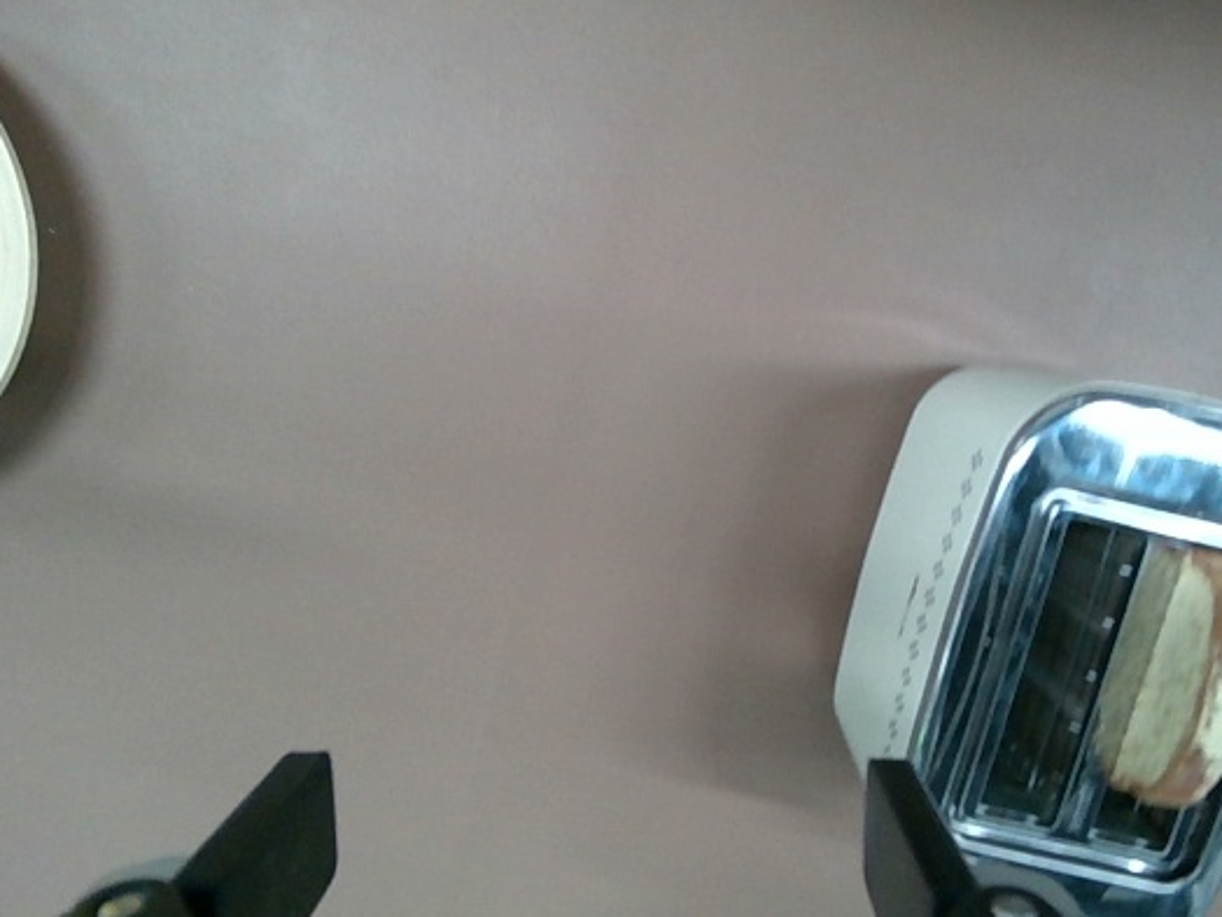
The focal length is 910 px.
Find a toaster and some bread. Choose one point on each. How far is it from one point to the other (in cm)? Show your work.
Toaster: at (943, 589), depth ≈ 40.1 cm
Bread: at (1188, 668), depth ≈ 35.8 cm
Gap across the image ≈ 8.9 cm
Depth gap = 40.1 − 35.8 = 4.3 cm
Distance = √(gap across the image² + depth gap²) = √(8.9² + 4.3²) = 9.9 cm
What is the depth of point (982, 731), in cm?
39.3
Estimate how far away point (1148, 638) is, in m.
0.373
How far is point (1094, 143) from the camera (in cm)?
52.4
